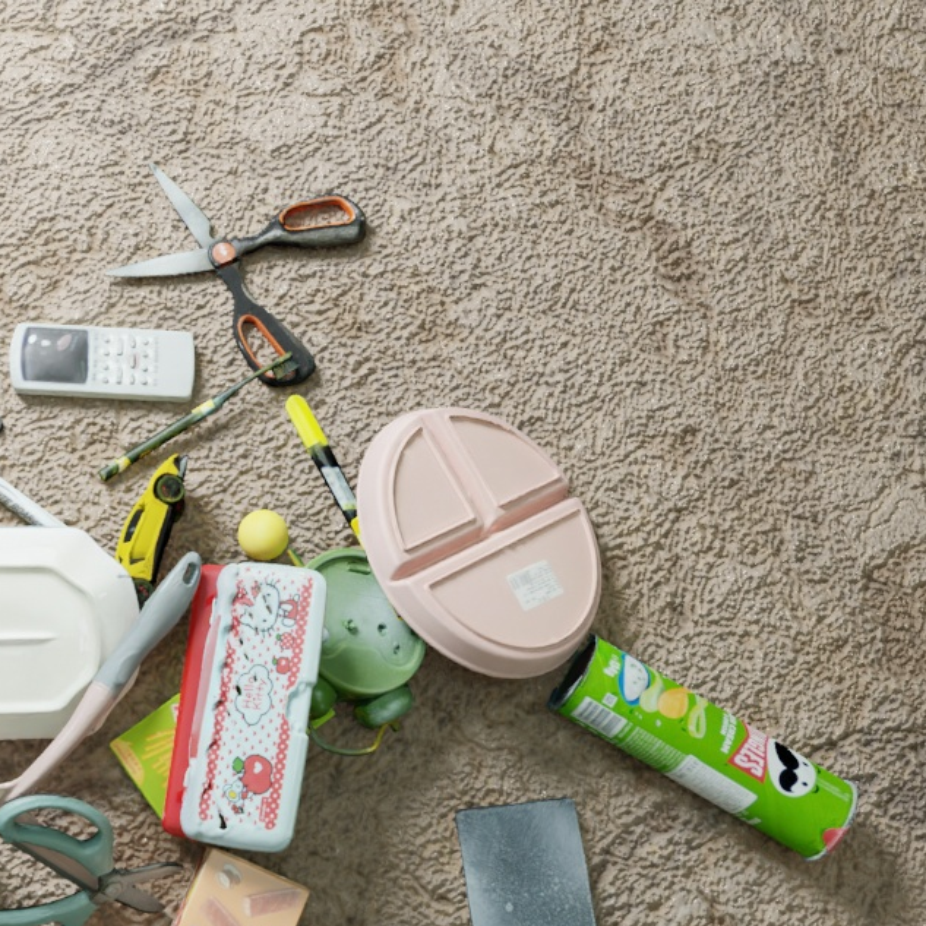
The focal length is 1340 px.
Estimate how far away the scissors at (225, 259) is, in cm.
112.3
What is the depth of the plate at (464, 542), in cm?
103.7
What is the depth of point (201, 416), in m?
1.081
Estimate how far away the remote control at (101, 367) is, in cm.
109.3
